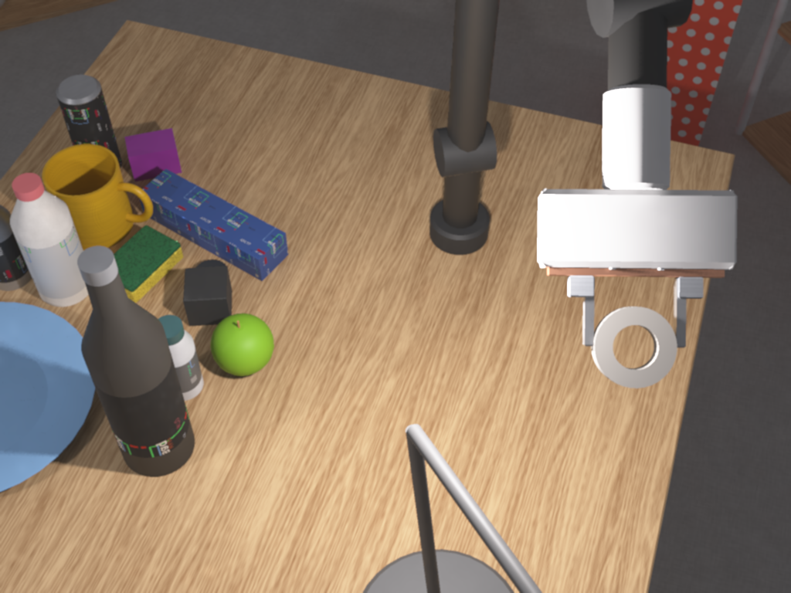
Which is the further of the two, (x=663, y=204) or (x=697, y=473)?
(x=697, y=473)

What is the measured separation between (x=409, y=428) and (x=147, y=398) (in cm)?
30.4

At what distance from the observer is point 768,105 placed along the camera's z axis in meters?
2.400

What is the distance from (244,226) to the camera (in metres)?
1.258

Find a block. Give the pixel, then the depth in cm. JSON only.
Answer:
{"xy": [152, 154], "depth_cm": 133.3}

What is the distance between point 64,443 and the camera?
110.4 cm

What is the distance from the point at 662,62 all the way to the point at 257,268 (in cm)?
61.6

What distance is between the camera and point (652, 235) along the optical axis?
75.3 cm

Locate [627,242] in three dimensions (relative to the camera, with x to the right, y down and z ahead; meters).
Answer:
(0.164, -0.038, 0.754)

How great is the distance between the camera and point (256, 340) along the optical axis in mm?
1135

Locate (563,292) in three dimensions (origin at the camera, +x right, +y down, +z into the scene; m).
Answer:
(0.197, -0.005, 1.249)

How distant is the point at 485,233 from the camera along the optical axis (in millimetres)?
1273

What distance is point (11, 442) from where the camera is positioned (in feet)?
3.671

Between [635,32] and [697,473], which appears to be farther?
[697,473]

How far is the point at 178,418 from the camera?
1.053 m

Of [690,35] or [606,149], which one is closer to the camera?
[606,149]

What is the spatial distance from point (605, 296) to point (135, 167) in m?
0.603

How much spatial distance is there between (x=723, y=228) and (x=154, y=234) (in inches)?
28.89
